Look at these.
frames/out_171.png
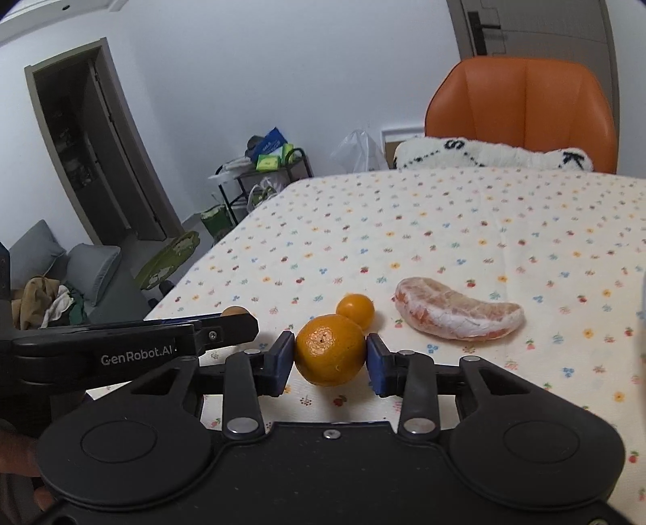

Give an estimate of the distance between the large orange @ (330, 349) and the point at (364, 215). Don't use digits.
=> Two hundred thirty-four millimetres.
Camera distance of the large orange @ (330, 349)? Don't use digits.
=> One hundred twenty-three millimetres.
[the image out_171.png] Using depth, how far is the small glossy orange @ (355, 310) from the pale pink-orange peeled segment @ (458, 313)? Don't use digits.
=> Sixty-five millimetres.
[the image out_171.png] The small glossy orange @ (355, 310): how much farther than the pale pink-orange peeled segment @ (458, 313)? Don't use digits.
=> Thirty millimetres.
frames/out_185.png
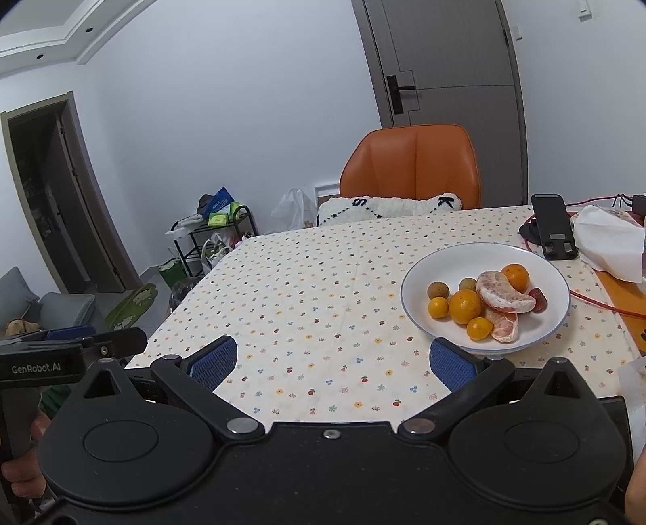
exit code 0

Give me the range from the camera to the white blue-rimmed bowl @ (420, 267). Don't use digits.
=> Three hundred eighty-nine millimetres.
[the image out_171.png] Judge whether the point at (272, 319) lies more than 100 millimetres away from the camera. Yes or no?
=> Yes.
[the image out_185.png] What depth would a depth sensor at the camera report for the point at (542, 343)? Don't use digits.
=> Two hundred sixty-two millimetres.
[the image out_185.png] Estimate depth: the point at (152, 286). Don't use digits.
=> Two thousand four hundred sixty-nine millimetres.
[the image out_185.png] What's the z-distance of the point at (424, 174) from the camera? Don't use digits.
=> Eight hundred eighty-eight millimetres.
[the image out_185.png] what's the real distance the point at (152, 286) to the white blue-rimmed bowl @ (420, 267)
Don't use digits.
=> Two thousand seven hundred sixty-three millimetres.
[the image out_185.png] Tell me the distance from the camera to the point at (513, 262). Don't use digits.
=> Three hundred sixty millimetres.
